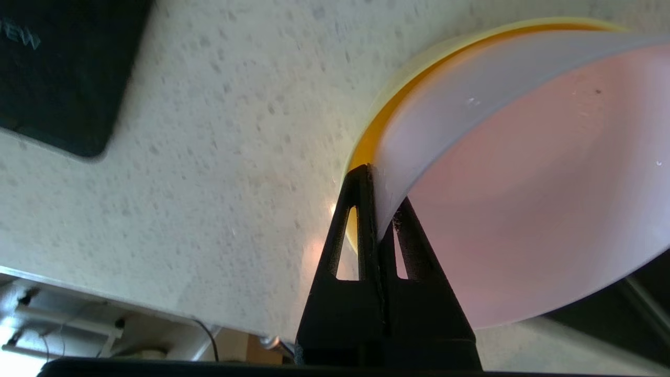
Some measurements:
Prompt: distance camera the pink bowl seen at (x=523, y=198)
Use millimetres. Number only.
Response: 157

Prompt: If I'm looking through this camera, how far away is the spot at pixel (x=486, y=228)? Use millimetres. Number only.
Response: 162

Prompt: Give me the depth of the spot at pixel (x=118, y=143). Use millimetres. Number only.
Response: 152

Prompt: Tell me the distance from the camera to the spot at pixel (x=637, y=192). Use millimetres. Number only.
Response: 131

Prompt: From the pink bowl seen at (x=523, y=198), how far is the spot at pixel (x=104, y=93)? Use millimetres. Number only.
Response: 185

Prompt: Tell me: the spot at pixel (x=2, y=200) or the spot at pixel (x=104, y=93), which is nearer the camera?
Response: spot at pixel (x=104, y=93)

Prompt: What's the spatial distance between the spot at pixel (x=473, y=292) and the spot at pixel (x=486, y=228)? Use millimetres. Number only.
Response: 31

